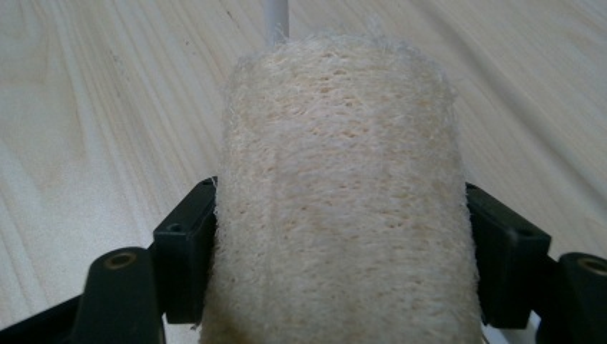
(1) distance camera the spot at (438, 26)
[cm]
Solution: Roughly 16.2 cm.
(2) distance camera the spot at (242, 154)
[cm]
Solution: Roughly 7.1 cm.
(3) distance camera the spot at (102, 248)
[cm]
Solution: Roughly 12.0 cm.
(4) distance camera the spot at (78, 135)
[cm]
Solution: Roughly 13.5 cm.
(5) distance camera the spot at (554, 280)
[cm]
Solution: Roughly 6.2 cm.
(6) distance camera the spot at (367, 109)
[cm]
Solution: Roughly 6.6 cm.
